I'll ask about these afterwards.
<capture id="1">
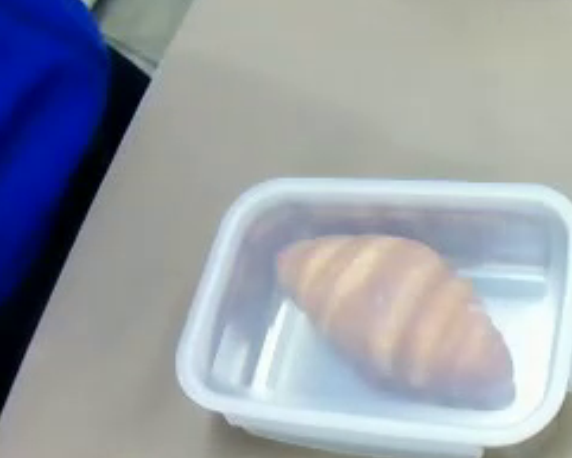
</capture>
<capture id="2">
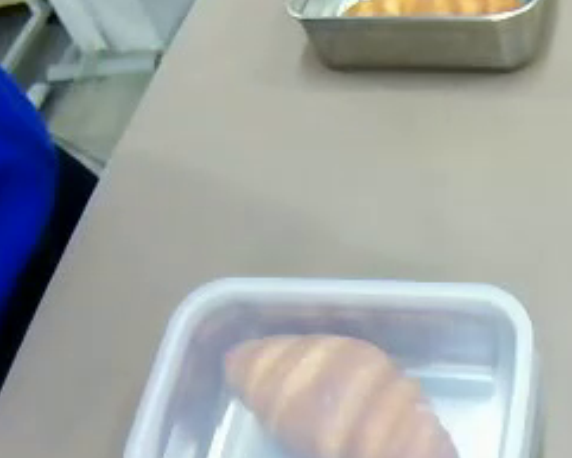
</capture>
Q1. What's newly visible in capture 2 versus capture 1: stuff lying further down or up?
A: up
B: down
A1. A: up

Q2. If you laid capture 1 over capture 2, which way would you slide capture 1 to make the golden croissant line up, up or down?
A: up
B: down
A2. B: down

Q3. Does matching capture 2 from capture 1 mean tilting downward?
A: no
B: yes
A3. A: no

